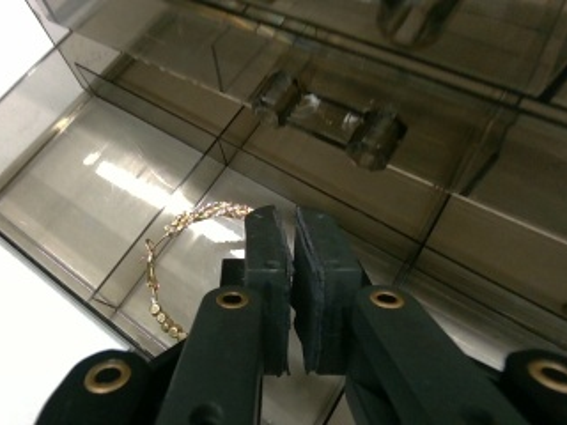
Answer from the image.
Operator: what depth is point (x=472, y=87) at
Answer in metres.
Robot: 0.07 m
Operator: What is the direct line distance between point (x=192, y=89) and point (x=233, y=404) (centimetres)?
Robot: 14 cm
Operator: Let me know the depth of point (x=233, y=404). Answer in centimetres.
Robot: 5 cm
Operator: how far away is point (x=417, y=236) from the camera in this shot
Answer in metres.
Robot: 0.13 m
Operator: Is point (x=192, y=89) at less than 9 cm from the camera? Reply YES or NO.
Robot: NO
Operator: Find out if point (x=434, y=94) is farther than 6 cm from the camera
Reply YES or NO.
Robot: YES
